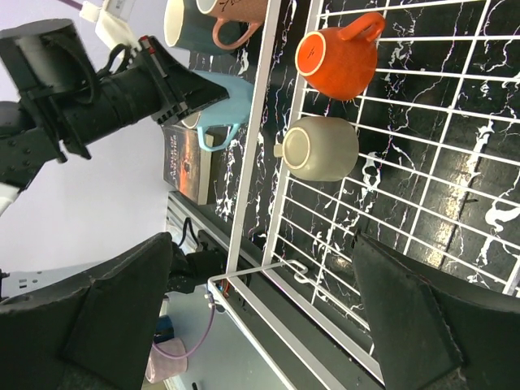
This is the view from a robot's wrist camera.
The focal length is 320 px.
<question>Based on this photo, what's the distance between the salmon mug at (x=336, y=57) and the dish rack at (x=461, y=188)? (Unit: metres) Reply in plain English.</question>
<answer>distance from the salmon mug at (x=336, y=57) to the dish rack at (x=461, y=188) is roughly 0.156 metres</answer>
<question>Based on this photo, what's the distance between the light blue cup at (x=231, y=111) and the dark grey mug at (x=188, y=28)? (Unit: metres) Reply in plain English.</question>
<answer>distance from the light blue cup at (x=231, y=111) to the dark grey mug at (x=188, y=28) is roughly 0.145 metres</answer>
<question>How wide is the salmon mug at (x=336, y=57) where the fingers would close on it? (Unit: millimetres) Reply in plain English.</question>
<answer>The salmon mug at (x=336, y=57) measures 70 millimetres across.</answer>
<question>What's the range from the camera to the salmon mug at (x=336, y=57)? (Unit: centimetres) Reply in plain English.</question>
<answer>The distance between the lens and the salmon mug at (x=336, y=57) is 27.0 centimetres.</answer>
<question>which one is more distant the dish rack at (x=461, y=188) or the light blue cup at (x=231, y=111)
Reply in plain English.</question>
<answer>Looking at the dish rack at (x=461, y=188) and the light blue cup at (x=231, y=111), the one further back is the light blue cup.</answer>
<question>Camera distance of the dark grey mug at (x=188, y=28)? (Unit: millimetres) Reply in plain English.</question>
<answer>The distance from the camera to the dark grey mug at (x=188, y=28) is 478 millimetres.</answer>
